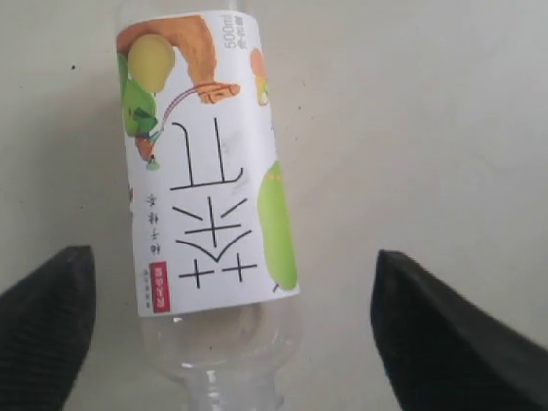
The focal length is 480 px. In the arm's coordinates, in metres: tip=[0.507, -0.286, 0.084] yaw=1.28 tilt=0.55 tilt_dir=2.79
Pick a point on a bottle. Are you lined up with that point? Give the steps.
Bottle: at (203, 168)
Where the gripper would land: (234, 273)
Gap right in the picture ≈ -0.011 m
Gap up in the picture ≈ 0.037 m
Picture right, in the arm's axes = (cos(yaw), sin(yaw)) = (cos(1.28), sin(1.28)) = (0.287, 0.958)
Picture up, in the arm's axes = (-sin(yaw), cos(yaw)) = (-0.958, 0.287)
Move = gap right × picture right + gap up × picture up = -0.011 × (0.287, 0.958) + 0.037 × (-0.958, 0.287) = (-0.039, 0.000) m
Target = tip + move = (0.507, -0.286) + (-0.039, 0.000) = (0.468, -0.286) m
Length of the move = √((-0.039)² + 0.000²) = 0.039 m
Lined up (within 0.02 m)? 0.039 ≥ 0.02, so no
